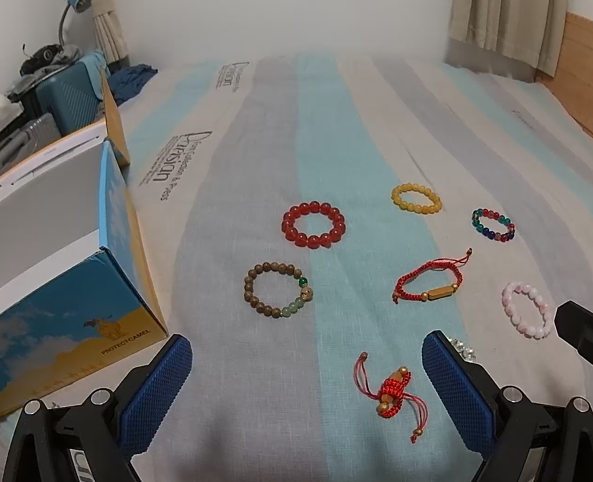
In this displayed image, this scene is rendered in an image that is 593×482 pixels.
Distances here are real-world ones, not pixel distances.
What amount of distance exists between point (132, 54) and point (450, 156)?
1.333m

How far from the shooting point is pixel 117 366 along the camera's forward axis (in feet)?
0.691

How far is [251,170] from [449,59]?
3.981ft

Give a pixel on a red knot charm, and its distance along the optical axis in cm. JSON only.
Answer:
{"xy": [392, 391], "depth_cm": 18.5}

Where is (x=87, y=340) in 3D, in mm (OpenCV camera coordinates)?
(-174, 78, 179)

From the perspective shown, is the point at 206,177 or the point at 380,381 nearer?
the point at 380,381

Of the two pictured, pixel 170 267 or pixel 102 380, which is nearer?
pixel 102 380

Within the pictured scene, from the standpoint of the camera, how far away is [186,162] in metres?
0.469

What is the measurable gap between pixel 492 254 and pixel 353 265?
17.9cm

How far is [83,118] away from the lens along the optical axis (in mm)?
774

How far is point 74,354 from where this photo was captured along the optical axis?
17.7 centimetres

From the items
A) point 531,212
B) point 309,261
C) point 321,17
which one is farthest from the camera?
point 321,17

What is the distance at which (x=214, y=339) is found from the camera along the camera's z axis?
23.5 centimetres

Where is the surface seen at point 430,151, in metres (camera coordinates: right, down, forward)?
(0.249, -0.172, 0.476)

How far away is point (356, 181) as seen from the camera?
39.4 centimetres

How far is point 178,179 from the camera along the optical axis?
16.65 inches

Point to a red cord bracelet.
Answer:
[430,280]

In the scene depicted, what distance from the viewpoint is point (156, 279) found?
0.284 metres

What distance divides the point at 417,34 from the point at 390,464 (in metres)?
1.405

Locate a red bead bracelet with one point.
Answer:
[313, 225]
